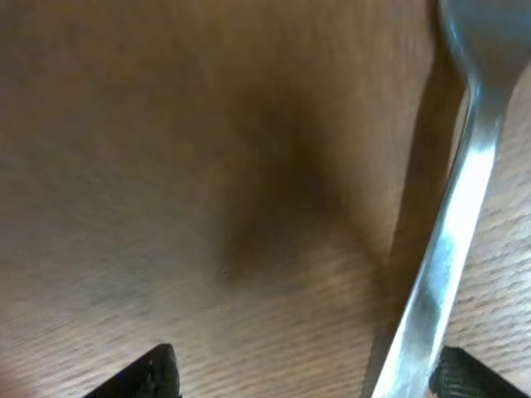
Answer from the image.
Before grasping the metal fork at (499, 31), should you move the gripper right?
Yes.

In the gripper frame, what's the up/down move from the current aim to the metal fork at (499, 31)? Measure in millimeters.
Shift 73 millimeters up to line up.

What distance is the metal fork at (499, 31) from the camera at? Measure in millimeters.
Somewhere near 79 millimeters.

